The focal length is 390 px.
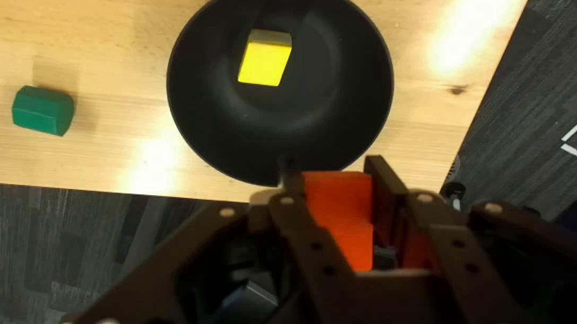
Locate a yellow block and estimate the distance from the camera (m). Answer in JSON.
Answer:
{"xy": [265, 64], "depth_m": 0.303}

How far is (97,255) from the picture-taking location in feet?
5.83

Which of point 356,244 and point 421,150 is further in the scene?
point 421,150

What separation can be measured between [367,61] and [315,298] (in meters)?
0.27

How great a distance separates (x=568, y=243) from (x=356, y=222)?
2.54 inches

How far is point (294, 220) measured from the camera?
0.370 feet

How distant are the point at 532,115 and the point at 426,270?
156.4cm

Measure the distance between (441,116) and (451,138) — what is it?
1.18 inches

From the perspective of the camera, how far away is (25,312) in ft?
6.67

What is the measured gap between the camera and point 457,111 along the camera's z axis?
379mm

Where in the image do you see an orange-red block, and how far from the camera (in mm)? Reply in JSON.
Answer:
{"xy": [340, 210], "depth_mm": 147}

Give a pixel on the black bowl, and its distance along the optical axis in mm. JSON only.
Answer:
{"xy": [208, 130], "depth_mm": 337}

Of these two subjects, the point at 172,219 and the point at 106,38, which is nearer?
the point at 106,38

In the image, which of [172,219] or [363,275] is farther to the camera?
[172,219]

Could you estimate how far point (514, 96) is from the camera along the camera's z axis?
53.78 inches

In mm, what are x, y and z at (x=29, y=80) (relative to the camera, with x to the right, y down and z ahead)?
(-239, -75, 352)

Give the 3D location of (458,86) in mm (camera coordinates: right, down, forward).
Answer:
(156, -69, 364)

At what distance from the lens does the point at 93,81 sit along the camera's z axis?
1.161 feet

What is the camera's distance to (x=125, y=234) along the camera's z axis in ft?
5.60

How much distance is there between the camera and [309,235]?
99mm
